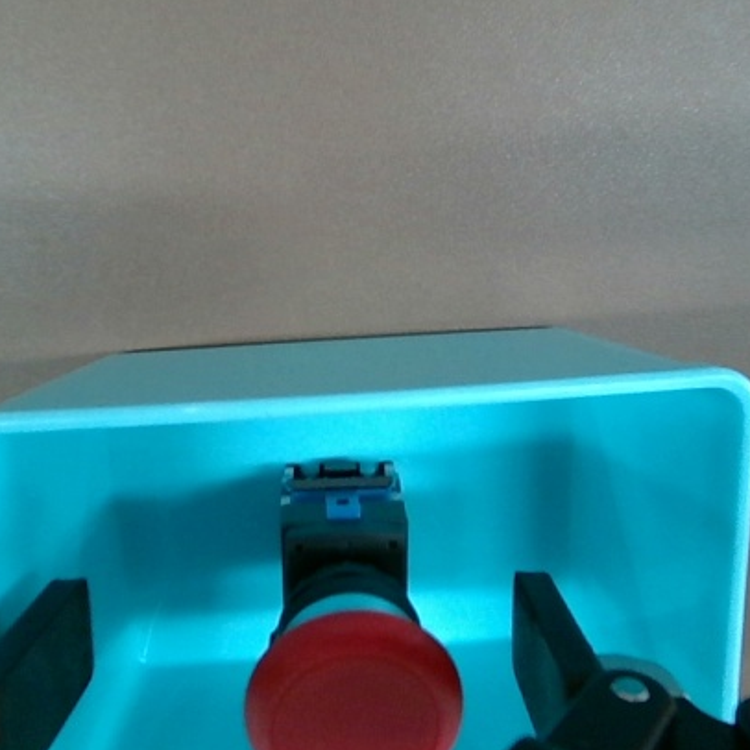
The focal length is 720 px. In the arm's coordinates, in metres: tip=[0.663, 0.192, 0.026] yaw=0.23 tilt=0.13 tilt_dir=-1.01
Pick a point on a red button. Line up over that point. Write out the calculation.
Red button: at (355, 684)
Going straight down, the gripper lands at: (306, 592)
Error right in the picture ≈ 0.010 m
Error up in the picture ≈ 0.010 m, after correcting for the viewing angle (in raw pixels, the point is below the landing spot)
Picture right, in the arm's axes = (cos(yaw), sin(yaw)) = (cos(0.23), sin(0.23)) = (0.974, 0.228)
Picture up, in the arm's axes = (-sin(yaw), cos(yaw)) = (-0.228, 0.974)
Move = error right × picture right + error up × picture up = 0.010 × (0.974, 0.228) + 0.010 × (-0.228, 0.974) = (0.007, 0.012) m
New position = tip + move = (0.663, 0.192) + (0.007, 0.012) = (0.670, 0.204) m
Distance to move = √(0.007² + 0.012²) = 0.014 m
Lined up to begin with (within 0.02 m)? 0.014 < 0.02, so yes
